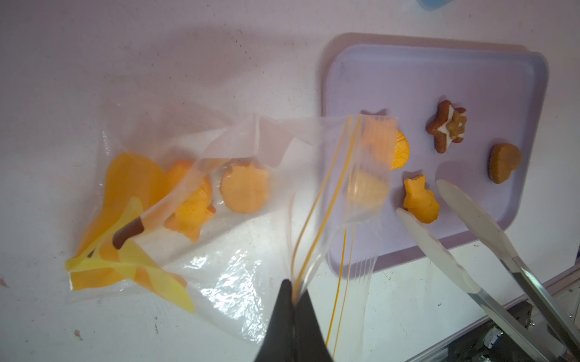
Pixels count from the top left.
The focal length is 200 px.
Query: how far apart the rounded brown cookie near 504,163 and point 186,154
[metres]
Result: around 0.383 m
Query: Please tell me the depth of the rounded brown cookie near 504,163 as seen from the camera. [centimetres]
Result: around 26.9 cm
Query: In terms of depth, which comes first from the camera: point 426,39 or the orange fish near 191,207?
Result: the orange fish near 191,207
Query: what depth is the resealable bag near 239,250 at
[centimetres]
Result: around 19.0 cm
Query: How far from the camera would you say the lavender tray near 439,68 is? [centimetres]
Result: around 22.0 cm
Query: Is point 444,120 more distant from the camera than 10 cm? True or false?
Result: true
